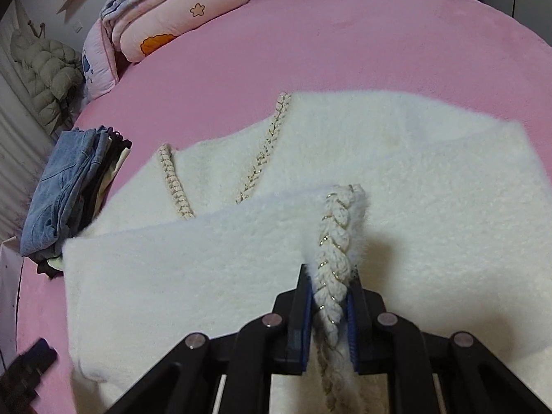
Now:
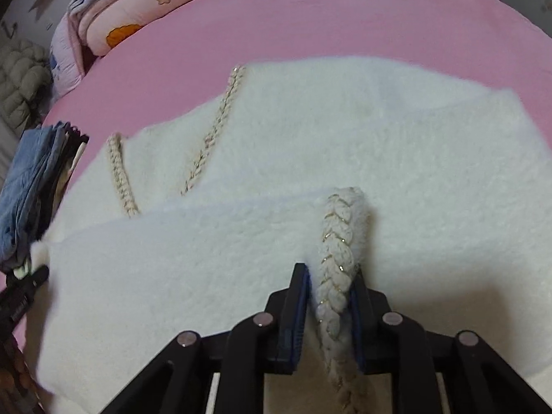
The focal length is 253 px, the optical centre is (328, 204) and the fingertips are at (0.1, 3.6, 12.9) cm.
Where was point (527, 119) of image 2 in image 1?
[528, 149]
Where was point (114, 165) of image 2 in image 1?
[167, 173]
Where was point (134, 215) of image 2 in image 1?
[189, 218]
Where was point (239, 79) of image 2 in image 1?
[286, 106]
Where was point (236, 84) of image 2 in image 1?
[283, 110]
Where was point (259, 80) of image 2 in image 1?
[304, 108]
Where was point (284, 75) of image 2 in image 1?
[326, 105]
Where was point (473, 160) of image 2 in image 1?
[480, 184]
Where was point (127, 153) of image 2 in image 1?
[180, 163]
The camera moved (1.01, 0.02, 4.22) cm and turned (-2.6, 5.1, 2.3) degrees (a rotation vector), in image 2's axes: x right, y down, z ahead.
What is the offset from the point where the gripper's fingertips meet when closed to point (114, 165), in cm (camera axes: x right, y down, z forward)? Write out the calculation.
In image 1: (167, 173)
Lens distortion: too large to triangulate
Depth ≈ 19.8 cm
Right of the camera ≈ -23.1 cm
Down from the camera ≈ -4.2 cm
From the fingertips = (right, down, depth) − fingertips = (-23.1, -4.2, 19.8) − (0.1, 3.6, 12.9) = (-23.2, -7.8, 6.9) cm
Between the fingers? no
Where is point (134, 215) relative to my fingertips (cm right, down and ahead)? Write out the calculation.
In image 1: (189, 218)
Lens distortion: too large to triangulate
Depth ≈ 17.0 cm
Right of the camera ≈ -16.7 cm
Down from the camera ≈ 0.9 cm
From the fingertips = (right, down, depth) − fingertips = (-16.7, 0.9, 17.0) − (0.1, 3.6, 12.9) = (-16.8, -2.7, 4.1) cm
Between the fingers? no
